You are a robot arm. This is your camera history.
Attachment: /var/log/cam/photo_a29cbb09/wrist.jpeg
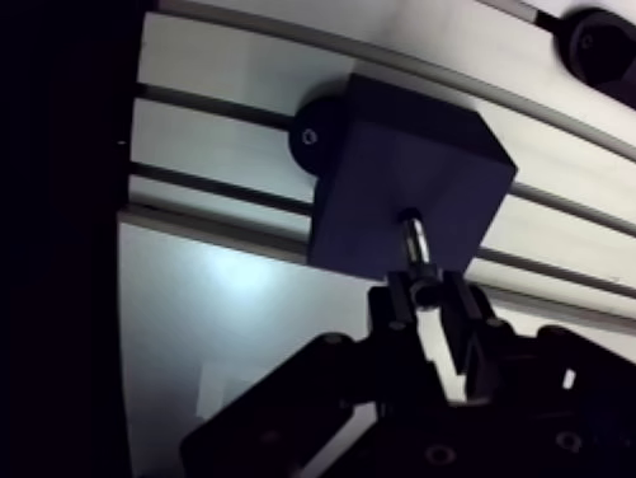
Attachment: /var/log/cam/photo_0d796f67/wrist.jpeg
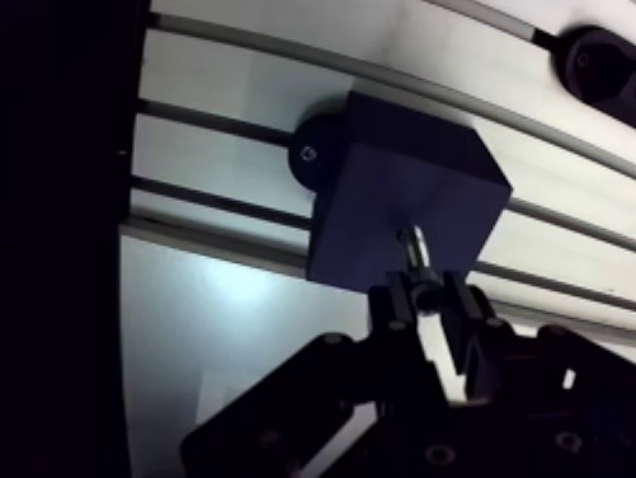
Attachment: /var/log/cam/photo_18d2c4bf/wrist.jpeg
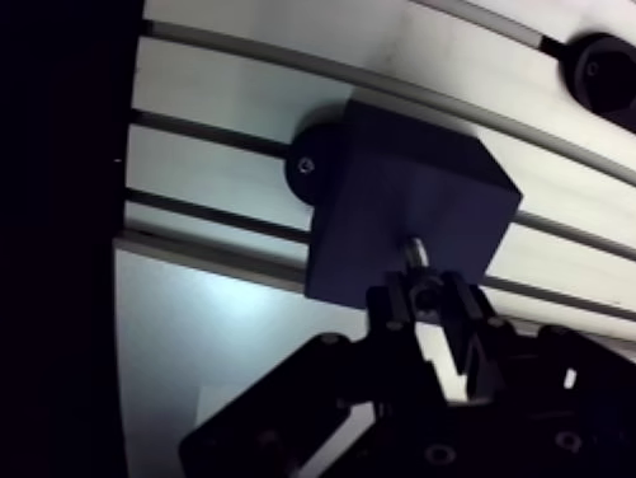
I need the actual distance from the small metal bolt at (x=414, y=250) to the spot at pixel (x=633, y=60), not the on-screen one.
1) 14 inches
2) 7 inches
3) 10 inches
2) 7 inches
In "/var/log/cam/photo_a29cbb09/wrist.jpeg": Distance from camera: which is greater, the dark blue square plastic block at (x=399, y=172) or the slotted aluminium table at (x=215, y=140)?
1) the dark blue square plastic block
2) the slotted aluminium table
2) the slotted aluminium table
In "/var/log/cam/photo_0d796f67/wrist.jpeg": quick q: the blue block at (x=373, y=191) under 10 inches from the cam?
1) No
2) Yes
2) Yes
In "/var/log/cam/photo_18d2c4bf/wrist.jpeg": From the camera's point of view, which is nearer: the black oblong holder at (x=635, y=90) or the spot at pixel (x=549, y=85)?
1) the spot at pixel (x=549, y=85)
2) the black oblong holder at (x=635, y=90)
2) the black oblong holder at (x=635, y=90)
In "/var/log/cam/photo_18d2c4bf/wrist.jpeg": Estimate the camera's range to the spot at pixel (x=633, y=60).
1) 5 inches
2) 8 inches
2) 8 inches
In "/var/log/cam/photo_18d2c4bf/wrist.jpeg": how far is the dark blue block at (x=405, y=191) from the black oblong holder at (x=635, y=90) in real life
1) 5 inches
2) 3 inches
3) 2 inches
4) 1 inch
1) 5 inches
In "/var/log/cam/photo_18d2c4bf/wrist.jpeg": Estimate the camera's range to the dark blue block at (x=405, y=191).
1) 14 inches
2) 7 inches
2) 7 inches
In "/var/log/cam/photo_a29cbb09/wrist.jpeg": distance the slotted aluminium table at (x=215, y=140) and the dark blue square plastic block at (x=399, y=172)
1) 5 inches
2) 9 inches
1) 5 inches
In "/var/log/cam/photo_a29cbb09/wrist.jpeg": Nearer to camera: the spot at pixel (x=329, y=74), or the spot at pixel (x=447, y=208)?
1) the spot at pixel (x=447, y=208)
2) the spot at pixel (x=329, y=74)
1) the spot at pixel (x=447, y=208)
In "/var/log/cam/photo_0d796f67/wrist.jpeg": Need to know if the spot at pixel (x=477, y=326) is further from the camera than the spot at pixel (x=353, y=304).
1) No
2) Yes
1) No
